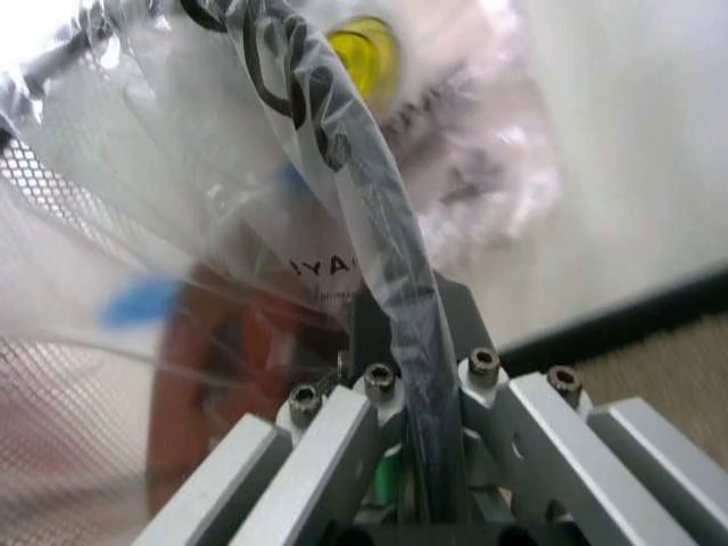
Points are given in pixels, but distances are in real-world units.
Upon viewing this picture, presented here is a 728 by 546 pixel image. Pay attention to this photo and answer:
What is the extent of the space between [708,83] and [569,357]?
253 millimetres

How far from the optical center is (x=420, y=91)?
0.348 metres

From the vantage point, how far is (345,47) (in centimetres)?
33.8

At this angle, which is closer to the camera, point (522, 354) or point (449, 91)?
point (449, 91)

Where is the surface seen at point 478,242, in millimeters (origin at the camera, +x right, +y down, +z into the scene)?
(122, -25, 387)

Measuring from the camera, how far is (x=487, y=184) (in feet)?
1.169

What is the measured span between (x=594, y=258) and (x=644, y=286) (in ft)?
0.206

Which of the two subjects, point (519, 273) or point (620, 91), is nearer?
point (620, 91)

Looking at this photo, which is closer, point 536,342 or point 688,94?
point 688,94

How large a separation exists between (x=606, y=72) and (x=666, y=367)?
0.255 meters

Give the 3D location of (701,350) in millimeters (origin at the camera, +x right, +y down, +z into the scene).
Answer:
(371, 63, 400)

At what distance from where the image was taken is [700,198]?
14.54 inches

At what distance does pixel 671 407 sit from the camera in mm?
381

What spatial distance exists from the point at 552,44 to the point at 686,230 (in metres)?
0.210

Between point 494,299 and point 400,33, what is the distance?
257 millimetres

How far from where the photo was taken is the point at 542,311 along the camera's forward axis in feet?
1.472

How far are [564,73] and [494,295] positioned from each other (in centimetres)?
19.5

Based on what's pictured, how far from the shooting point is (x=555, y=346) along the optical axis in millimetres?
463

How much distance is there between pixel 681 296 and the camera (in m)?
0.409

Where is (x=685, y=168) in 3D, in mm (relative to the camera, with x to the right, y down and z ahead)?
(320, -78, 362)

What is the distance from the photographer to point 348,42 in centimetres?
33.8
